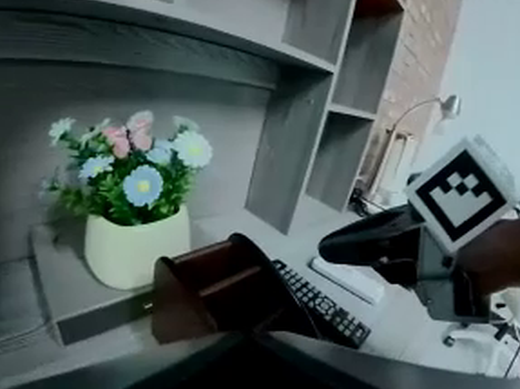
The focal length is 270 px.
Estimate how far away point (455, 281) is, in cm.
20.4
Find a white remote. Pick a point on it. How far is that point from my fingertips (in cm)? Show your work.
Where the fingertips would meet: at (262, 329), depth ≈ 11.0 cm
White remote: at (345, 275), depth ≈ 45.4 cm
Ahead = object depth - fingertip depth = 45.4 - 11.0 = 34.4 cm
Right of the fingertips ≈ 16.9 cm
Down from the fingertips ≈ 7.3 cm
Straight-line distance = √(ahead² + right² + down²) = √(34.4² + 16.9² + 7.3²) = 39.0 cm
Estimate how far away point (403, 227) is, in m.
0.223
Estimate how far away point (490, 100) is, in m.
1.329
